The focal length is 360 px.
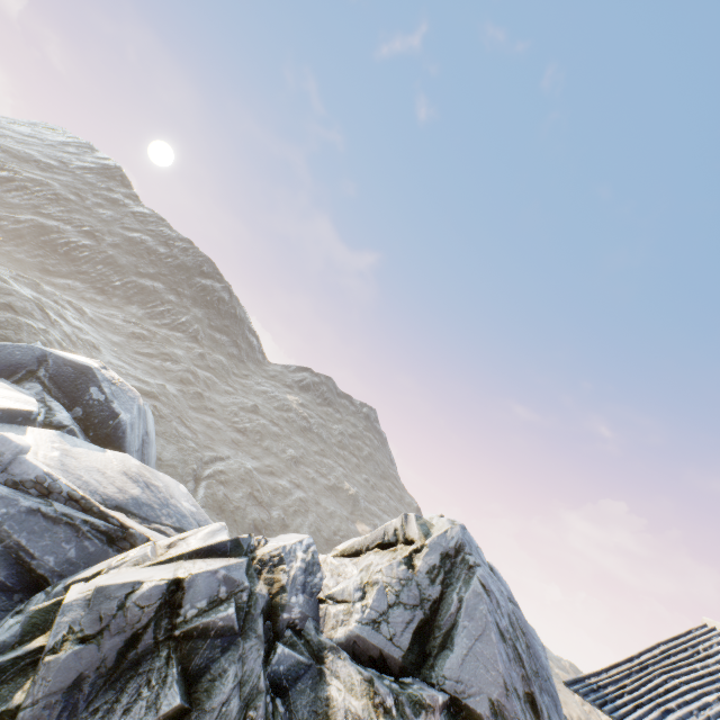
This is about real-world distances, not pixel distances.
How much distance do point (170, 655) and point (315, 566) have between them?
3053 millimetres

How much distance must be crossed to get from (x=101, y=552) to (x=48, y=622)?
2451 millimetres

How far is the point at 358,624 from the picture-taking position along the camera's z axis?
252 inches

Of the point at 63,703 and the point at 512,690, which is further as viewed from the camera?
the point at 512,690

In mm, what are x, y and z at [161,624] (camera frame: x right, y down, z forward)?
(-3385, 4516, 6137)

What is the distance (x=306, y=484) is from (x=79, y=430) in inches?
1704

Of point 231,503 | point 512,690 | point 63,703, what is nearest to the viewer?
point 63,703

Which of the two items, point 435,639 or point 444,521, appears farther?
point 444,521

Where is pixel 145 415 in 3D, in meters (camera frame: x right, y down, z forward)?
(-13.40, 3.48, 22.52)

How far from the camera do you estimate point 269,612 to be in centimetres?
689

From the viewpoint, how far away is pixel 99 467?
13703 millimetres

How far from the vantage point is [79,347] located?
123 feet

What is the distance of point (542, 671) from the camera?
318 inches

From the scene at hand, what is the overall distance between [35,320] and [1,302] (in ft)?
9.01

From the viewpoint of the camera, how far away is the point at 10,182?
67.1 meters

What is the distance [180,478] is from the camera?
3136cm

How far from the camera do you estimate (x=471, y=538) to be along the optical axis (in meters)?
9.49

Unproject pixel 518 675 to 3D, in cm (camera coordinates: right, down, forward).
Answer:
(280, 559, 638)

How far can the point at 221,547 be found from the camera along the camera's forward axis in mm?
7707

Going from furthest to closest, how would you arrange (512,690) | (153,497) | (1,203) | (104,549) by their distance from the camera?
(1,203)
(153,497)
(104,549)
(512,690)

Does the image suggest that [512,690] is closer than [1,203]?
Yes

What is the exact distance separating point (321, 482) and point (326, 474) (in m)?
5.50

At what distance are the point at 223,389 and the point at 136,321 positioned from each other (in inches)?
771
